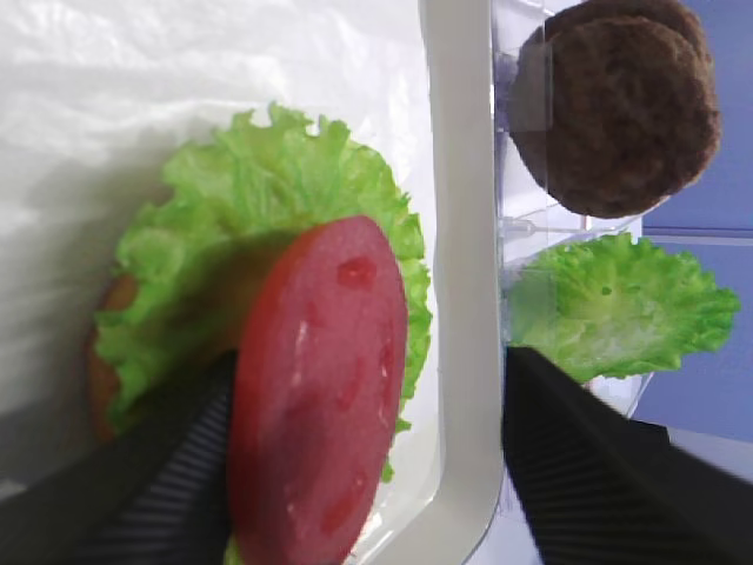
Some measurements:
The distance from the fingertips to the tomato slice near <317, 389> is 0.015 m.
